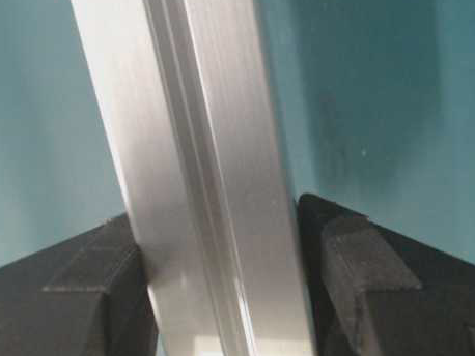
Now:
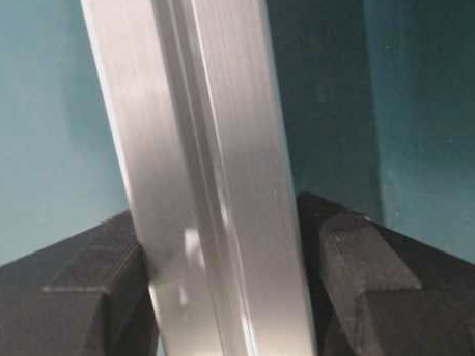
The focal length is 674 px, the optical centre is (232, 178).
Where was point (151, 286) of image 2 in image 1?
moved
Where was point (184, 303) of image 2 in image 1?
moved
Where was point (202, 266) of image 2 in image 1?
moved
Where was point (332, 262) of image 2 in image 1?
on the gripper
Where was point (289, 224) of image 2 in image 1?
moved
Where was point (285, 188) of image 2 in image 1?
moved
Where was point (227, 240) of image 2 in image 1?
moved
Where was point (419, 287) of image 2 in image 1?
on the gripper
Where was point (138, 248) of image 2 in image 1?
on the gripper
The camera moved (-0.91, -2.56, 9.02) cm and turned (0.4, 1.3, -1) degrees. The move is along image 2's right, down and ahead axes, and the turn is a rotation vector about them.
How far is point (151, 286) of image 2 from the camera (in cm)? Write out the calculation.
Same point in image 1: it moved, so can't triangulate
Depth: about 12.9 cm
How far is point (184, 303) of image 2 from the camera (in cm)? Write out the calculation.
Same point in image 1: it moved, so can't triangulate
Depth: about 13.0 cm
